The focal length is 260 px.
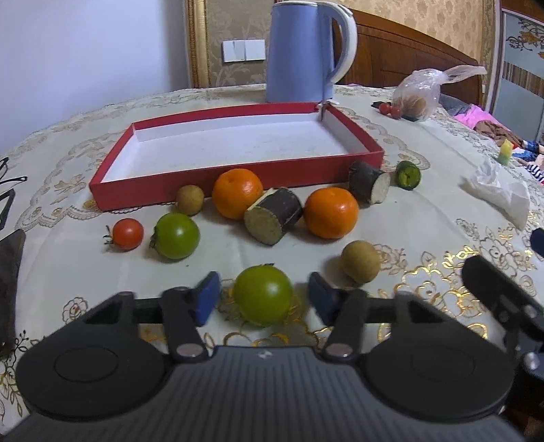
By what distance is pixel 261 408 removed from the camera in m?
0.04

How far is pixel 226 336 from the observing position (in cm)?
13.9

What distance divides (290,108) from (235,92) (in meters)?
0.29

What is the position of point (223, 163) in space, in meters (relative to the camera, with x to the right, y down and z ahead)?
(-0.057, -0.068, 0.292)

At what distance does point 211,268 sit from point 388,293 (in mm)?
127

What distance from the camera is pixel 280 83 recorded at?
45.9 centimetres

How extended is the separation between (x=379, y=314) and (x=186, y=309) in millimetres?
75

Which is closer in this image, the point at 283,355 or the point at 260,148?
the point at 283,355

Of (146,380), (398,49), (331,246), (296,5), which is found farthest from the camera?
(398,49)

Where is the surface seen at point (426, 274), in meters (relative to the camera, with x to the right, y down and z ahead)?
(0.120, 0.042, 0.170)

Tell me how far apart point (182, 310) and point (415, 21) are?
6.051 feet

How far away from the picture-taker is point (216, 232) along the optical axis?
20.5 cm

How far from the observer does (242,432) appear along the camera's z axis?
0.118ft

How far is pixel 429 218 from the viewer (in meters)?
0.22

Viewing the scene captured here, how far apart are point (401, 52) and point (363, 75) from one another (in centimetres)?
36.3

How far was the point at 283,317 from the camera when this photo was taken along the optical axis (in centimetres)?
14.4

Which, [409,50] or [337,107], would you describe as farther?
[409,50]

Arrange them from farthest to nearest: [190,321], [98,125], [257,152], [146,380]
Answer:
[98,125], [257,152], [190,321], [146,380]

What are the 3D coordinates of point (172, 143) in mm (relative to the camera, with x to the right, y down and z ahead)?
(-145, -113, 341)

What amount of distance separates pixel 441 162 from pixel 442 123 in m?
0.28

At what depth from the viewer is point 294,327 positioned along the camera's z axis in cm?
14.4

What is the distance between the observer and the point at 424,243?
0.20 meters

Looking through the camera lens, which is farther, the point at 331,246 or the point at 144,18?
the point at 144,18
